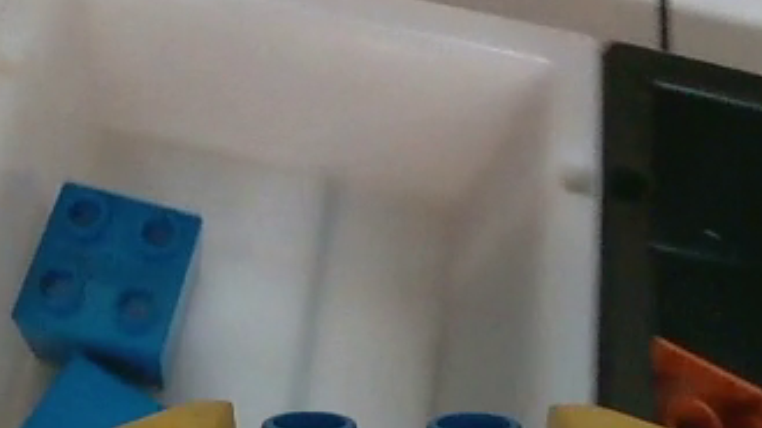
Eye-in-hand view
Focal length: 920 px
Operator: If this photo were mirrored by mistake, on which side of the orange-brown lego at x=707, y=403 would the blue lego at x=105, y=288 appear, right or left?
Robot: Right
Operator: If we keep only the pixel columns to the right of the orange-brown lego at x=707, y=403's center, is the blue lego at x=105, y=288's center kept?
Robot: No
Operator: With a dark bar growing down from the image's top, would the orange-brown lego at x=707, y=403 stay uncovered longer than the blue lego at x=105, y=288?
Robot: Yes
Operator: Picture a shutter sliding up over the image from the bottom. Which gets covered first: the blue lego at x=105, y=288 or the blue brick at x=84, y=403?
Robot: The blue brick
